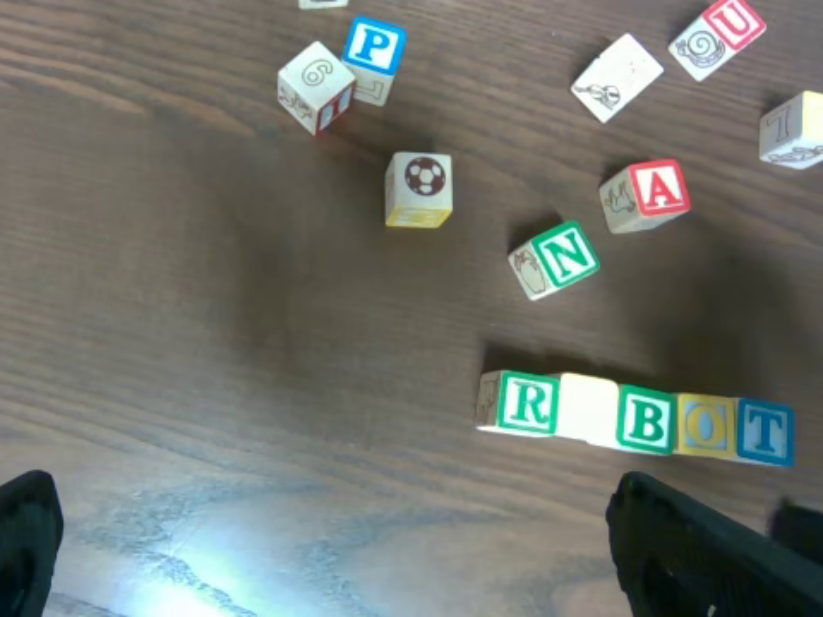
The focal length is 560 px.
Q1. If objects were handed over in order from the top of the image to the bottom, which of the pale yellow-faced cube at column 419, row 172 or the blue-lettered cube at column 378, row 40 would be handed over first? Return JSON.
A1. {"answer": "the blue-lettered cube"}

Q2. Going from the top of the image toward the bottom, which do you get to later: the pale yellow-faced cube at column 419, row 172 or the blue-lettered cube at column 378, row 40? Return JSON.
A2. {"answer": "the pale yellow-faced cube"}

